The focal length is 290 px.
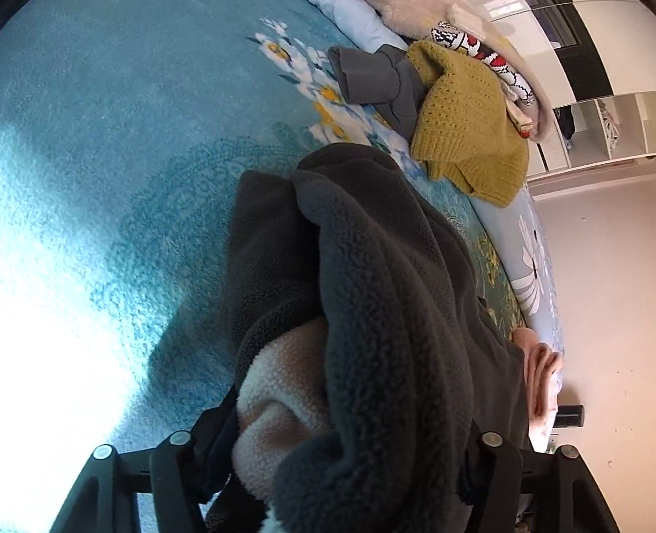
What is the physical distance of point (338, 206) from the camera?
9.3 cm

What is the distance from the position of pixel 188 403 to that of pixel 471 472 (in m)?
0.11

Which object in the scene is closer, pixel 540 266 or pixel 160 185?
pixel 160 185

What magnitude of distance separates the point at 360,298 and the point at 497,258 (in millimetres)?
505

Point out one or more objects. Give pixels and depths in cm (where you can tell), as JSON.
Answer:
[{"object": "mustard knit sweater", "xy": [464, 115], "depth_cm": 27.0}, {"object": "bed", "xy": [71, 171]}, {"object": "dark grey fleece garment", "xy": [375, 303], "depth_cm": 7.2}]

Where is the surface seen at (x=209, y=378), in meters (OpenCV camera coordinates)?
(-0.053, 0.049, 0.113)

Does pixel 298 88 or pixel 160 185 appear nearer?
pixel 160 185

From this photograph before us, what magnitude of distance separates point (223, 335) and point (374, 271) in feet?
0.27

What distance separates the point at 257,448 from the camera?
0.223ft

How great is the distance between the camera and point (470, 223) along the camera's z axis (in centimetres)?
39.9

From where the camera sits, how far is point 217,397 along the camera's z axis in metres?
0.11

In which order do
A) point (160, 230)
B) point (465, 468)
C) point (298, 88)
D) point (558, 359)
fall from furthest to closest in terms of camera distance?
point (558, 359), point (298, 88), point (160, 230), point (465, 468)

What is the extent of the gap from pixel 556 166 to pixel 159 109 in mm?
2141

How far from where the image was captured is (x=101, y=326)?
8.7 centimetres

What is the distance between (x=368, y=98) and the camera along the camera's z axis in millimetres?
249

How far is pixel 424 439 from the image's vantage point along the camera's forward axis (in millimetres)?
56

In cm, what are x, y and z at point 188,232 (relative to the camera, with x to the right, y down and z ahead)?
(-6.5, -1.8, 12.4)

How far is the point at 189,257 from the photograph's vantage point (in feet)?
0.40
